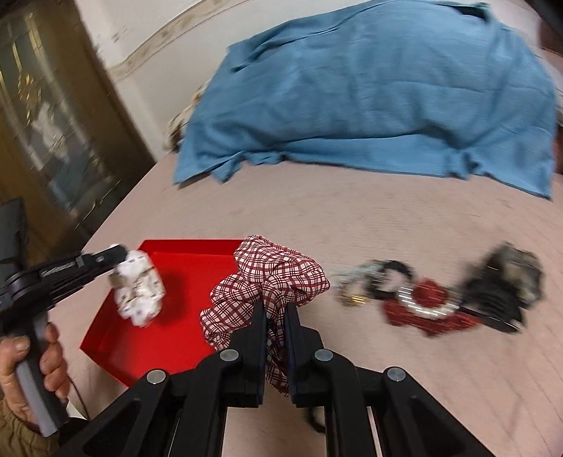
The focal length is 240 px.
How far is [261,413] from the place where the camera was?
0.172 meters

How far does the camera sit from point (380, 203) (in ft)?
1.121

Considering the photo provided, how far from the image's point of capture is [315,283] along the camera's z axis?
14.6 centimetres

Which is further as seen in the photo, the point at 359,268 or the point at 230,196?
the point at 230,196

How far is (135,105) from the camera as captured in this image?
0.938 metres

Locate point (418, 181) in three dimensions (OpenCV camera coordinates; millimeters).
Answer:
(238, -85, 356)

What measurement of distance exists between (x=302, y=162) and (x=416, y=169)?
0.787ft

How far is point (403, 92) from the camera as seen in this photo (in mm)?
342

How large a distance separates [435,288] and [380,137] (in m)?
0.341

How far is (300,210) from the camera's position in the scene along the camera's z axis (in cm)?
38.1

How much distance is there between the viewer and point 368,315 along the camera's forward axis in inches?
8.92

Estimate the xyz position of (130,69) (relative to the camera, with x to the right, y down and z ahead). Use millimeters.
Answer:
(-743, -832, 809)

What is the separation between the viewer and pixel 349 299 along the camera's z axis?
24.2 cm

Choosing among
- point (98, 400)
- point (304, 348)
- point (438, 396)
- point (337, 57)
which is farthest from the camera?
point (337, 57)

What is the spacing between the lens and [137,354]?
9.44 inches

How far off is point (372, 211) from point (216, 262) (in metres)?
0.244

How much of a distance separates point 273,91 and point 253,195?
0.258 meters

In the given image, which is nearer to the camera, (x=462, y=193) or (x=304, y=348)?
(x=304, y=348)

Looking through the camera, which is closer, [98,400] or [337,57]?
[98,400]

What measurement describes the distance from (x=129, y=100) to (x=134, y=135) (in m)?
0.204

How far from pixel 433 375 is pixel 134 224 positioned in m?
0.655

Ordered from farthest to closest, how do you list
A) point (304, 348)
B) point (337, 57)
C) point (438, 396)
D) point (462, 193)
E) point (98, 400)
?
point (337, 57)
point (462, 193)
point (98, 400)
point (438, 396)
point (304, 348)

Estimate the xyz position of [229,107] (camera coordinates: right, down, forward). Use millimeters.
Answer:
(-130, -317, 546)
